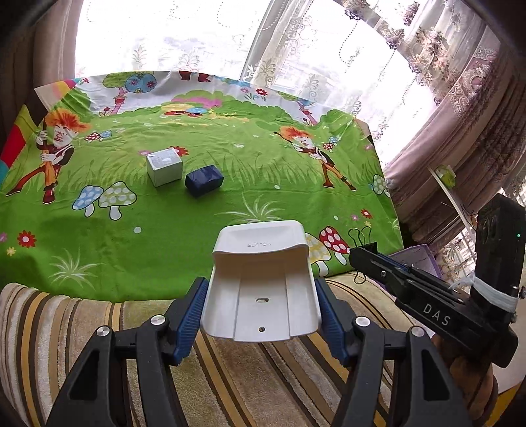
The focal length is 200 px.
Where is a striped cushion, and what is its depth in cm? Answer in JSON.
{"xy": [227, 383], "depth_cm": 10.2}
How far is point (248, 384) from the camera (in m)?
0.10
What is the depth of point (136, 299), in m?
0.17
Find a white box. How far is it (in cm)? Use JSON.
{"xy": [165, 163], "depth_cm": 24.7}
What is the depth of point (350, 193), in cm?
42.6
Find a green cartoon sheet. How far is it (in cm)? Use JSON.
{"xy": [86, 226], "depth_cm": 18.6}
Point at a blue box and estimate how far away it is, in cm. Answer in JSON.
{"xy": [203, 180], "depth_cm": 26.5}
